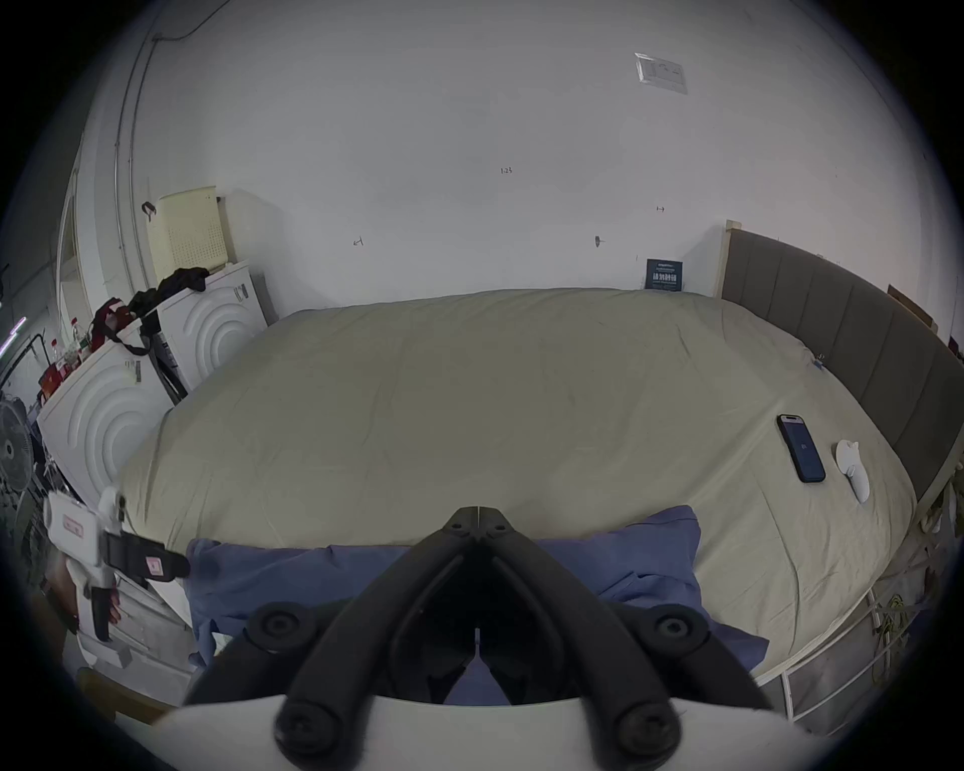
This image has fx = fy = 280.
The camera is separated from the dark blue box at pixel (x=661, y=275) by 0.997 m.
